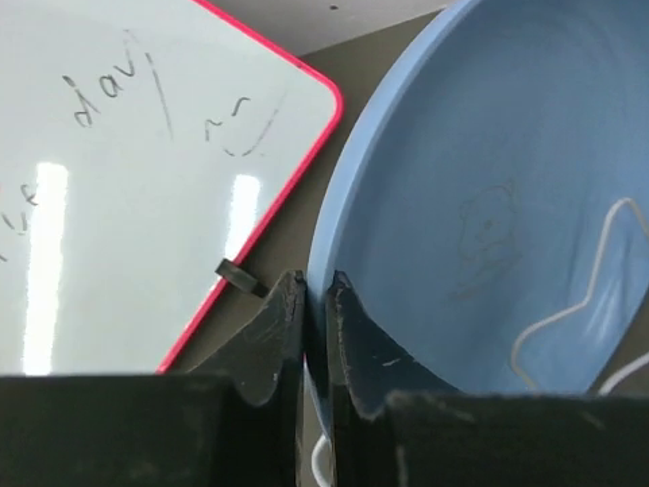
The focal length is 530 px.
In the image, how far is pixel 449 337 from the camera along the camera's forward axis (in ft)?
0.62

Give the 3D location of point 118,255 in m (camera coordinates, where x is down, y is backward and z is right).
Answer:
(0.009, -0.395, -0.156)

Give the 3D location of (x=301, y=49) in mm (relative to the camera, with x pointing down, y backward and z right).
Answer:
(-192, -511, -23)

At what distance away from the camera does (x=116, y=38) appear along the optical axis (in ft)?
1.34

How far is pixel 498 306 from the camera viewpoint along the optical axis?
0.20 meters

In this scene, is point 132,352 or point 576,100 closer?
point 576,100

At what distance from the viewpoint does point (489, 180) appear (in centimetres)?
17.5

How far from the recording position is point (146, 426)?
0.03 m

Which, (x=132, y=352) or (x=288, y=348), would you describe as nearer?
(x=288, y=348)

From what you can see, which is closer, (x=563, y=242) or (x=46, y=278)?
(x=563, y=242)

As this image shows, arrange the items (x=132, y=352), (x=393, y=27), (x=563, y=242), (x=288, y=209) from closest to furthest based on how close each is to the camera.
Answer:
(x=563, y=242), (x=132, y=352), (x=288, y=209), (x=393, y=27)

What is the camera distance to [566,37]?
163 millimetres

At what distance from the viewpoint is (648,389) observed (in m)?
0.25

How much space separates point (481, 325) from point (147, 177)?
29.2 centimetres

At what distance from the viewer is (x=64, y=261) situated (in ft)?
1.29

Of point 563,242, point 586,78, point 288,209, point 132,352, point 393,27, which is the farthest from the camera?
point 393,27

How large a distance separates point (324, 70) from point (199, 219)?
193 millimetres

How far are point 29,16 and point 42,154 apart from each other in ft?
0.38

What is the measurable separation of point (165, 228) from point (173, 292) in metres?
0.05

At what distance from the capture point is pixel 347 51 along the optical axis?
0.48 metres

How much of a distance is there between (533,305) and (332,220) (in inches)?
4.72

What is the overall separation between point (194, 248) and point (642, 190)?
11.51 inches

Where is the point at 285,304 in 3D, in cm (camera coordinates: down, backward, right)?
(1.3, -11.6, -0.9)
